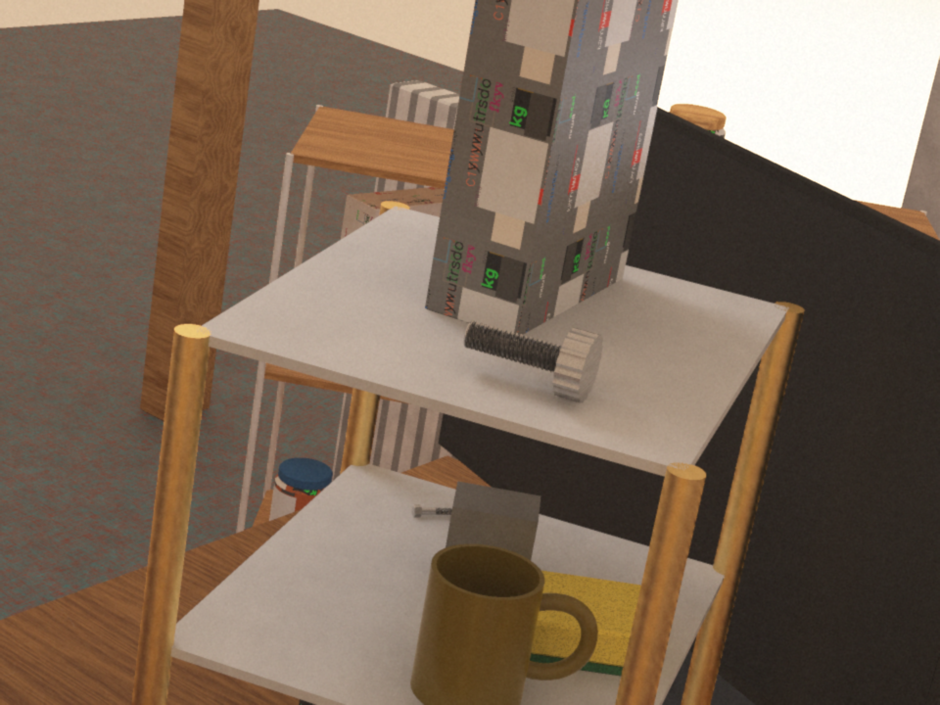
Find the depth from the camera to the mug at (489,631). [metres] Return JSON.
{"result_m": 1.05}
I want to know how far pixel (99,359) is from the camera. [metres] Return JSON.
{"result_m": 3.87}
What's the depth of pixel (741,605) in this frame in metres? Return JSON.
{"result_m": 1.40}
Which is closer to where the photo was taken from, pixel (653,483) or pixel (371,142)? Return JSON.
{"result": "pixel (653,483)"}
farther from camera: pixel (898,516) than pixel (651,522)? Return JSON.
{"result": false}
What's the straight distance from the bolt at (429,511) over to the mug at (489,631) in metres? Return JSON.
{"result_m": 0.26}
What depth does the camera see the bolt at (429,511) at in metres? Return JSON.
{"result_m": 1.30}
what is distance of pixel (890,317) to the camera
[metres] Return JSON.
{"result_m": 1.25}
